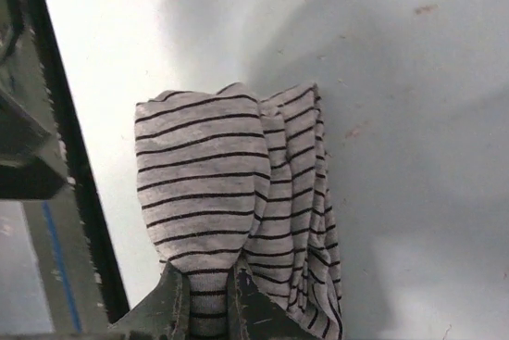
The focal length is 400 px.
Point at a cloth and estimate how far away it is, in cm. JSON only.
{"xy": [231, 149], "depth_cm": 11.9}
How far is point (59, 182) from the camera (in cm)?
18.9
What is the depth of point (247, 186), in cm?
11.8
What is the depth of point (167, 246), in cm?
12.1
